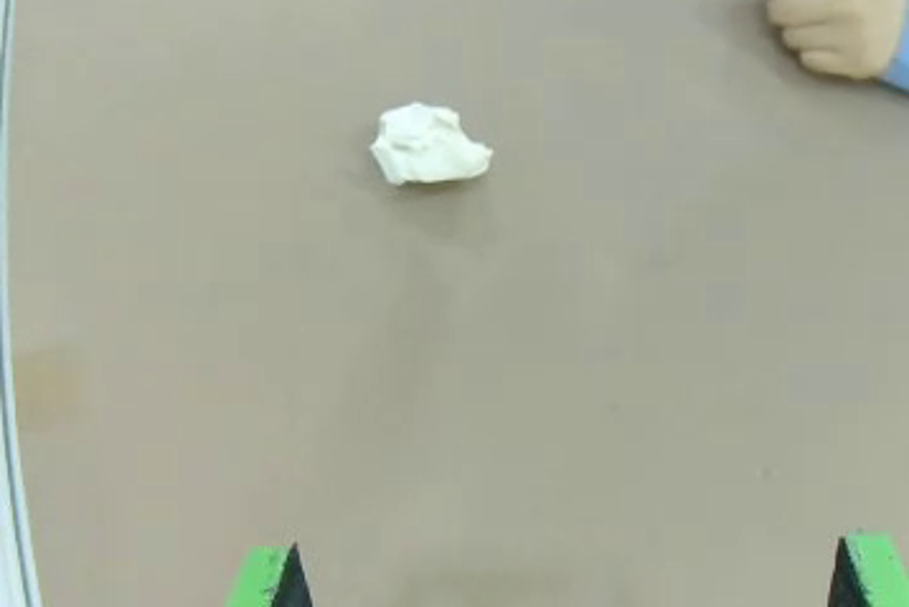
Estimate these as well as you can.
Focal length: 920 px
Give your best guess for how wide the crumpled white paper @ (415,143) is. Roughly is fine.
About 54 millimetres.
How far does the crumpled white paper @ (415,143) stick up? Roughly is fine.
About 20 millimetres.
